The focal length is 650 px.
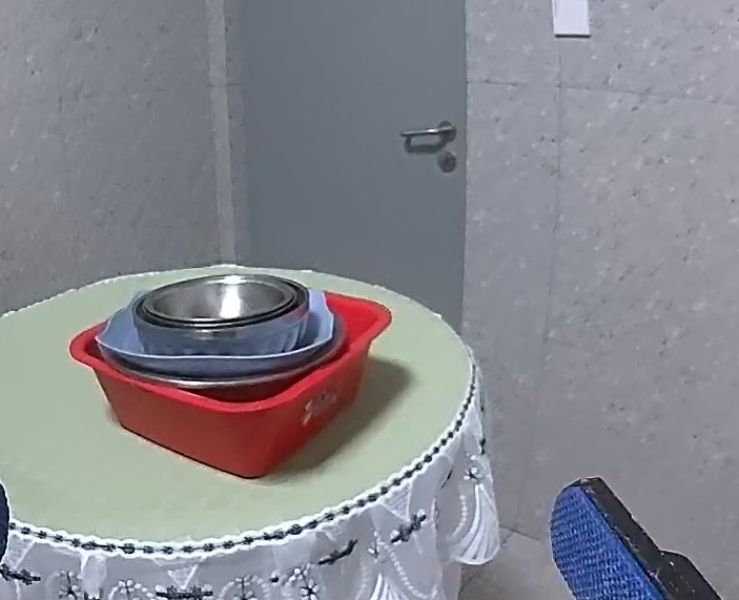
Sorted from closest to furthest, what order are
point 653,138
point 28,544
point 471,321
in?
point 28,544 < point 653,138 < point 471,321

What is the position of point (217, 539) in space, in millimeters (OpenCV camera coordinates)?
(-109, 180, 463)

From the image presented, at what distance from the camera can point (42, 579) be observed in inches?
17.47

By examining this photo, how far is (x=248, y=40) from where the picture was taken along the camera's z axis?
211.5 centimetres

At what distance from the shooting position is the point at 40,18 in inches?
62.01

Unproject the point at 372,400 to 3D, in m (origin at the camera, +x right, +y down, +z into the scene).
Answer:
(0.004, 0.100, 0.654)

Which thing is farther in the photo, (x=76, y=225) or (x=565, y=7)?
(x=76, y=225)

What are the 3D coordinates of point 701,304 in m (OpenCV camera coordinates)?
(0.758, 0.019, 1.376)

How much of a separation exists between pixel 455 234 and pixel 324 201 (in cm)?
48.2

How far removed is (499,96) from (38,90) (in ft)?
4.108

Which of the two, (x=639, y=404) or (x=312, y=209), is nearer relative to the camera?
(x=639, y=404)

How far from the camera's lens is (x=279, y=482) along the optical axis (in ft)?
1.741

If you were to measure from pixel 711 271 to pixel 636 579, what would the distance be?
1454 millimetres

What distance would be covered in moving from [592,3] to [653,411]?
37.92 inches

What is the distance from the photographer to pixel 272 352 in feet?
1.813

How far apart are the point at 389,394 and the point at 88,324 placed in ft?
1.291

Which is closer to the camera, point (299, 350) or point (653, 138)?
point (299, 350)

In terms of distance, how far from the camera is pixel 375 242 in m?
1.993

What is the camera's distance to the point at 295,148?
6.875 feet

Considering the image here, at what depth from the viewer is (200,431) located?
0.523 meters

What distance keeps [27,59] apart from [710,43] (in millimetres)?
1722

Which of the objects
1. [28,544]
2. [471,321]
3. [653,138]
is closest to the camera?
[28,544]

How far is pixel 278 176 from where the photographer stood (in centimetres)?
218.0
